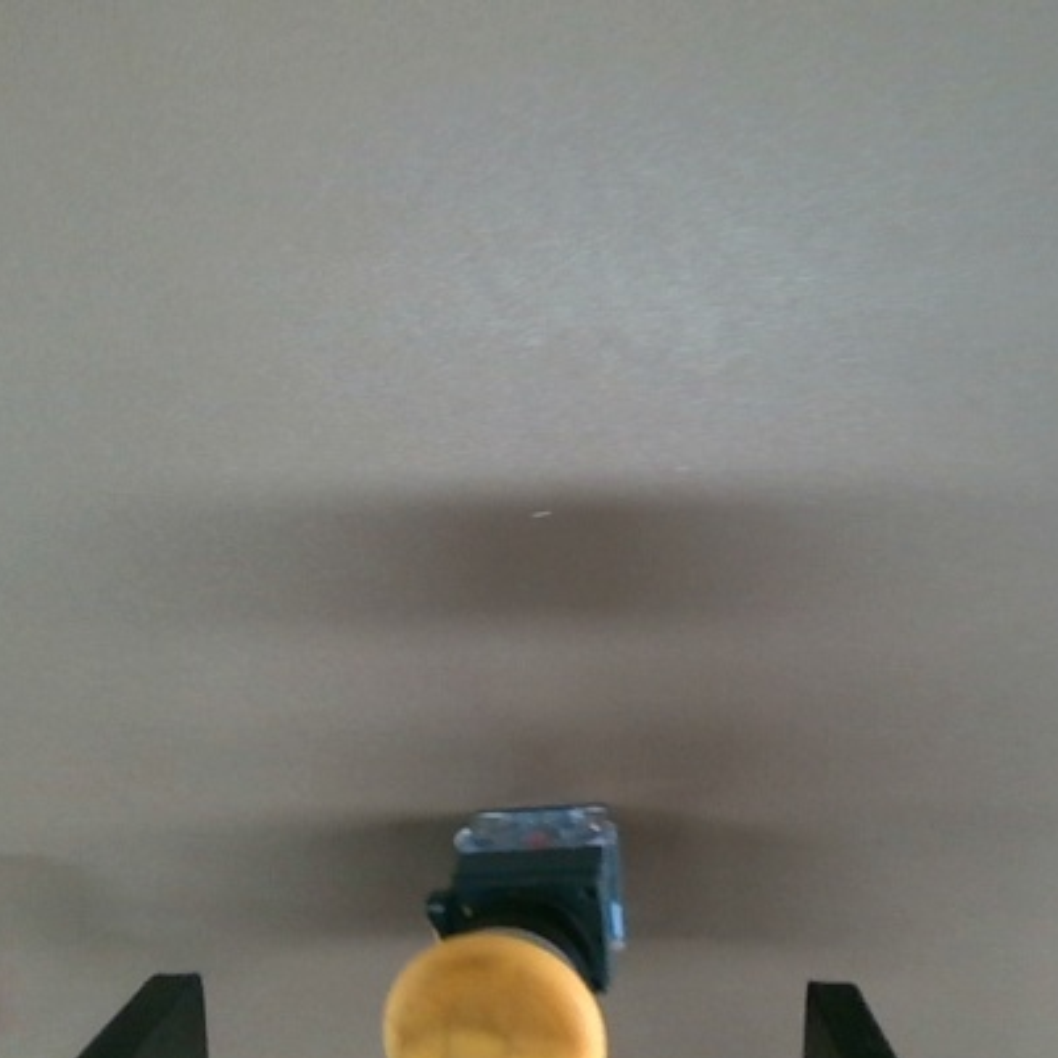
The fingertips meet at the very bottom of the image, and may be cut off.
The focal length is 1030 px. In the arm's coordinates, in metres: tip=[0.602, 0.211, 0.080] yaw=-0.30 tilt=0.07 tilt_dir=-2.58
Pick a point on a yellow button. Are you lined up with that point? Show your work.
Yellow button: pixel (489, 1022)
Where the gripper would land: (518, 985)
Gap right in the image: about -0.006 m
Gap up in the image: about -0.006 m
Image right, in the arm's axes = (cos(yaw), sin(yaw)) = (cos(-0.30), sin(-0.30)) = (0.955, -0.296)
Image up, in the arm's axes = (-sin(yaw), cos(yaw)) = (0.296, 0.955)
Move = gap right * image right + gap up * image up = -0.006 * (0.955, -0.296) + (-0.006) * (0.296, 0.955) = (-0.008, -0.004) m
New position = tip + move = (0.602, 0.211) + (-0.008, -0.004) = (0.594, 0.207) m
Distance to move = sqrt((-0.008)^2 + (-0.004)^2) = 0.009 m
Lined up (within 0.02 m)? 0.009 < 0.02, so yes
